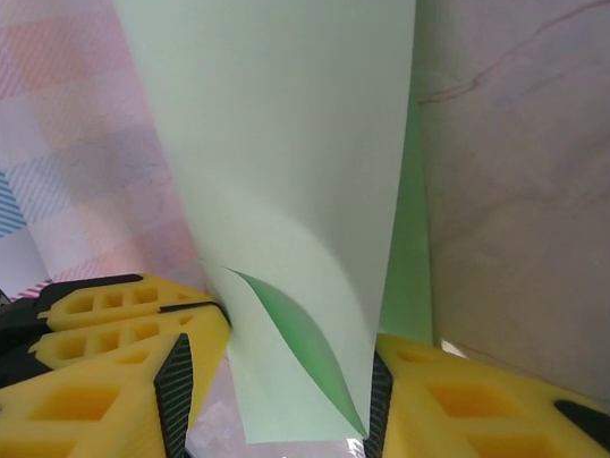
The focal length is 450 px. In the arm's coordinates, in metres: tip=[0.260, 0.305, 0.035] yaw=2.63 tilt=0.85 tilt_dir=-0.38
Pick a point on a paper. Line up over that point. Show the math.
Paper: at (268, 24)
Where the gripper would land: (347, 298)
Error right in the image ≈ -0.027 m
Error up in the image ≈ 0.059 m
Image right, in the arm's axes = (cos(yaw), sin(yaw)) = (cos(2.63), sin(2.63)) = (-0.872, 0.490)
Image up, in the arm's axes = (-sin(yaw), cos(yaw)) = (-0.490, -0.872)
Move = error right × image right + error up × image up = -0.027 × (-0.872, 0.490) + 0.059 × (-0.490, -0.872) = (-0.005, -0.065) m
New position = tip + move = (0.260, 0.305) + (-0.005, -0.065) = (0.255, 0.240) m
Length of the move = √((-0.005)² + (-0.065)²) = 0.065 m
Lined up to begin with (within 0.02 m)? 0.065 ≥ 0.02, so no
